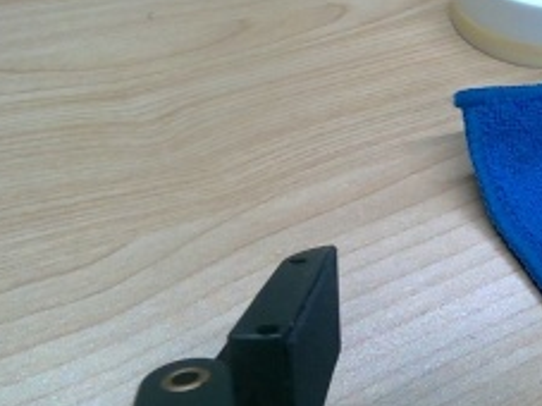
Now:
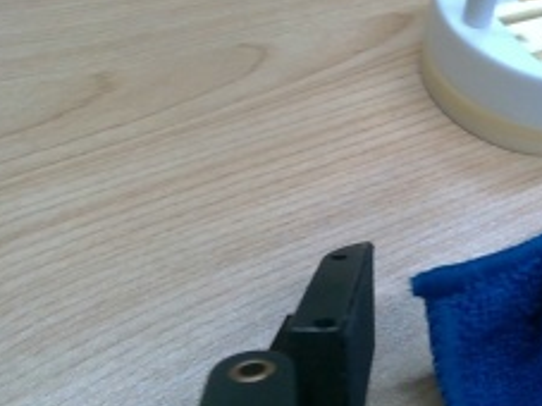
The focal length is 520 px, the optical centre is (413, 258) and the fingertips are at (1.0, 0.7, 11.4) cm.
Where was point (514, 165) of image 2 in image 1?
[518, 73]
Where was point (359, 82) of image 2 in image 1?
[410, 25]
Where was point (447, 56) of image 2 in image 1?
out of view
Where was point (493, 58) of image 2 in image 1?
out of view
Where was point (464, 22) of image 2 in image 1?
out of view
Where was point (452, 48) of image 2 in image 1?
out of view
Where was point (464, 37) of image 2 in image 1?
out of view
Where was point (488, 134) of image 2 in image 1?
[497, 52]
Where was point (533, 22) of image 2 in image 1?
out of view
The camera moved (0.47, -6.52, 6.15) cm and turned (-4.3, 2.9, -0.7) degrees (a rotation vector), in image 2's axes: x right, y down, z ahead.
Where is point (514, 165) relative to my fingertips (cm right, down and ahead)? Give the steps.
Match in image 1: (518, 73)
Lens distortion: small
Corrected for the turn = (518, 73) rotated by (4.3, -2.9, 0.7) degrees = (496, 31)
Parallax in y = 31 - 165 = -134 px
Pixels from centre = 31 - 258 = -227 px
Depth = (focal length * move down - pixels from centre * move ahead) / parallax = (520 * (-6.52) - (-227) * 6.15) / (-134) = (-3390.4 - (-1396.05)) / (-134) = -1994.35 / (-134) = 14.9 cm
Right of the camera = (x - centre x) * depth / focal length = (514 - 413) * 14.9 / 520 = 2.9 cm
Down from the camera = (y - centre y) * depth / focal length = (165 - 258) * 14.9 / 520 = -2.7 cm
From the fingertips = (right, down, depth) - fingertips = (2.9, -2.7, 14.9) - (1.0, 0.7, 11.4) = (1.9, -3.4, 3.5) cm
Between the fingers? no
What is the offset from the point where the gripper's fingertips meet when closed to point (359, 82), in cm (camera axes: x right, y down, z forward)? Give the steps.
Match in image 1: (410, 25)
Lens distortion: small
Corrected for the turn = (410, 25) rotated by (4.3, -2.9, 0.7) degrees = (386, -24)
Parallax in y = -24 - 82 = -106 px
Pixels from centre = -24 - 258 = -282 px
Depth = (focal length * move down - pixels from centre * move ahead) / parallax = (520 * (-6.52) - (-282) * 6.15) / (-106) = (-3390.4 - (-1734.3)) / (-106) = -1656.1 / (-106) = 15.6 cm
Right of the camera = (x - centre x) * depth / focal length = (359 - 413) * 15.6 / 520 = -1.6 cm
Down from the camera = (y - centre y) * depth / focal length = (82 - 258) * 15.6 / 520 = -5.3 cm
From the fingertips = (right, down, depth) - fingertips = (-1.6, -5.3, 15.6) - (1.0, 0.7, 11.4) = (-2.6, -6.0, 4.2) cm
Between the fingers? no
